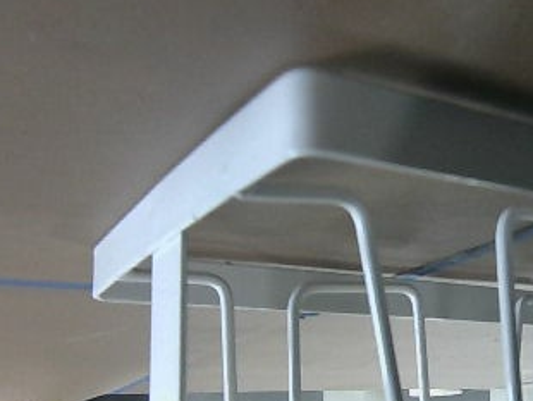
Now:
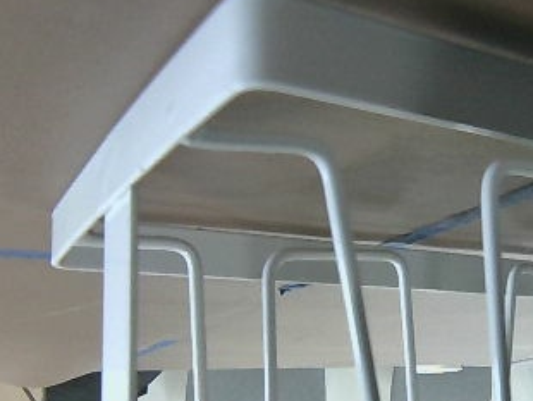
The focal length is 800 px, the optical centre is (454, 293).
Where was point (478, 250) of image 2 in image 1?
[486, 282]
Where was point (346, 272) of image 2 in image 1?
[376, 307]
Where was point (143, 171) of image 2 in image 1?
[195, 219]
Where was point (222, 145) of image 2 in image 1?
[270, 198]
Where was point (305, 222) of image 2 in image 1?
[325, 257]
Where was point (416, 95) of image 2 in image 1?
[443, 158]
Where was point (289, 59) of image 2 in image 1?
[338, 131]
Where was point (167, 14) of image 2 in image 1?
[227, 88]
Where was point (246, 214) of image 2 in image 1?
[272, 250]
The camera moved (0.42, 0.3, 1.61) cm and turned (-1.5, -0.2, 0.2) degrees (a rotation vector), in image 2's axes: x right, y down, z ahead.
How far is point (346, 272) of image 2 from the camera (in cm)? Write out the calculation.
Same point in image 1: (376, 307)
Lens distortion: small
Without the rotation = (376, 307) rotated by (1.5, 0.2, -0.2) degrees = (379, 286)
Parallax in x = 379 - 346 = 33 px
Pixels from centre = 379 - 454 = -75 px
Depth = (focal length · move right - pixels from centre · move ahead) / parallax = (800 · 0.42 - (-75) · 1.61) / 33 = (336 - (-120.75)) / 33 = 456.75 / 33 = 13.8 cm
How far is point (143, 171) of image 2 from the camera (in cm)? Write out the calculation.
Same point in image 1: (195, 219)
Lens distortion: small
Without the rotation = (195, 219) rotated by (1.5, 0.2, -0.2) degrees = (197, 199)
Parallax in x = 197 - 143 = 54 px
Pixels from centre = 197 - 454 = -257 px
Depth = (focal length · move right - pixels from centre · move ahead) / parallax = (800 · 0.42 - (-257) · 1.61) / 54 = (336 - (-413.77)) / 54 = 749.77 / 54 = 13.9 cm
